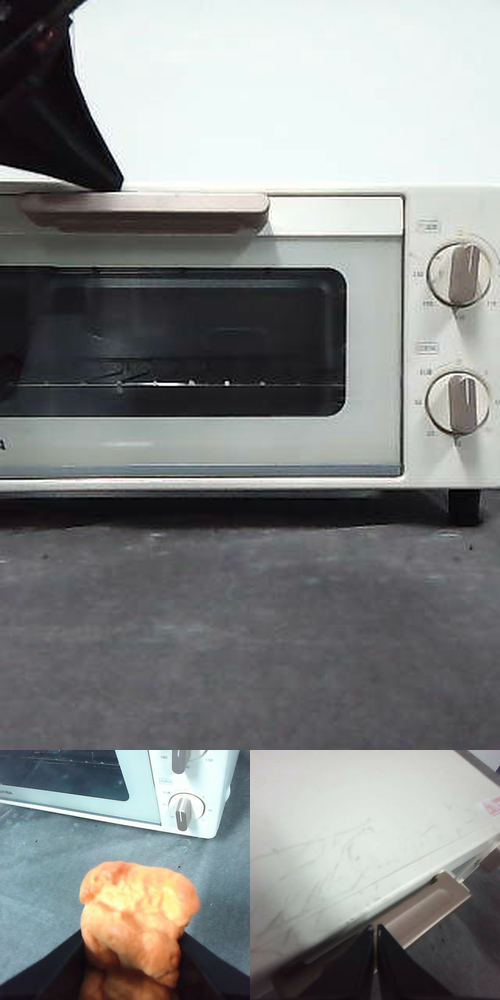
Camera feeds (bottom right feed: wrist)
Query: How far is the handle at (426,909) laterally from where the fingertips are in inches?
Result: Right 1.3 inches.
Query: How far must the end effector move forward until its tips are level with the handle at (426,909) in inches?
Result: 0.9 inches.
